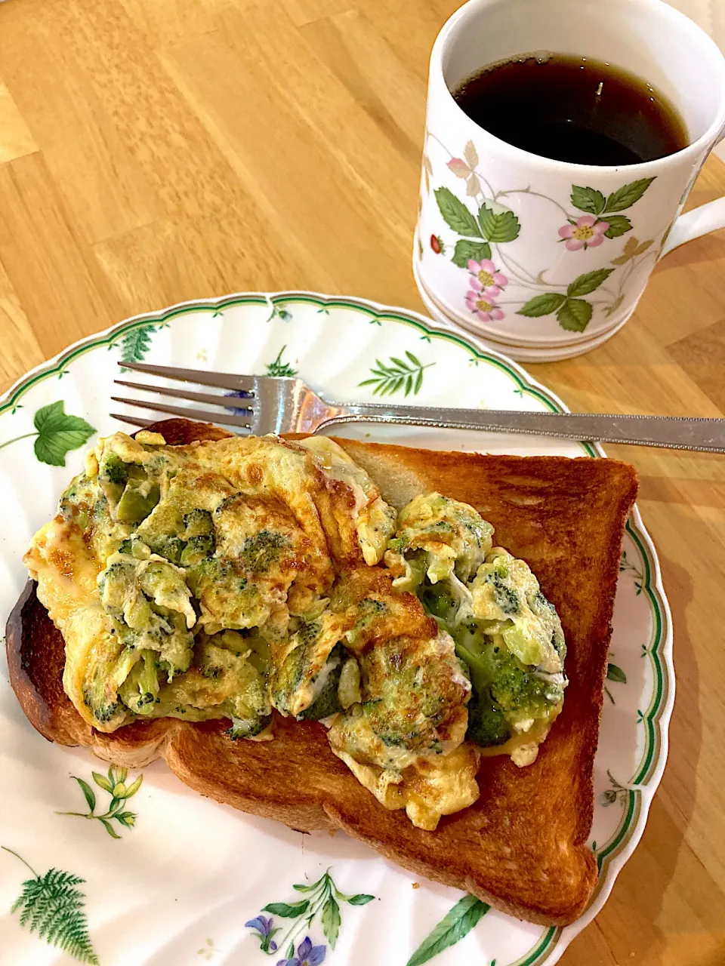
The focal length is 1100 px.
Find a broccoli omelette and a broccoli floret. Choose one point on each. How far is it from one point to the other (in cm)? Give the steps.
Broccoli omelette: pixel (299, 609), depth ≈ 24.4 cm
Broccoli floret: pixel (501, 688), depth ≈ 24.1 cm
Gap in the image plane ≈ 4.8 cm
Depth gap = 24.4 - 24.1 = 0.3 cm
Straight-line distance = √(gap in the image plane² + depth gap²) = √(4.8² + 0.3²) = 4.8 cm
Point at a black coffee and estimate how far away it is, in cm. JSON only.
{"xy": [572, 109], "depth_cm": 28.8}
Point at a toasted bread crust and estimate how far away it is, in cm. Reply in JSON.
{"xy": [300, 762], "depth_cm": 25.7}
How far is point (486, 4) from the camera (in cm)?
27.4
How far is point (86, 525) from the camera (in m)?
0.257
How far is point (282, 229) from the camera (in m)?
0.354
